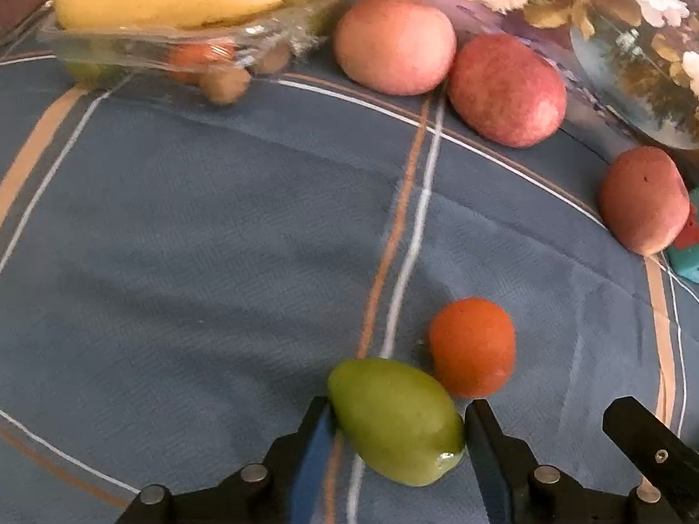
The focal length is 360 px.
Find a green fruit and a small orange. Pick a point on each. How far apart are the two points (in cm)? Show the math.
Green fruit: pixel (401, 420), depth ≈ 10.2 cm
Small orange: pixel (471, 337), depth ≈ 12.6 cm
Gap across the image ≈ 3.4 cm
Depth gap = 12.6 - 10.2 = 2.4 cm
Straight-line distance = √(gap across the image² + depth gap²) = √(3.4² + 2.4²) = 4.2 cm
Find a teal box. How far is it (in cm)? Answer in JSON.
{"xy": [692, 251], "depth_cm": 23.6}
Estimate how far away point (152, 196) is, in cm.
12.6
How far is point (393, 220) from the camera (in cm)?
16.0
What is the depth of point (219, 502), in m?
0.062
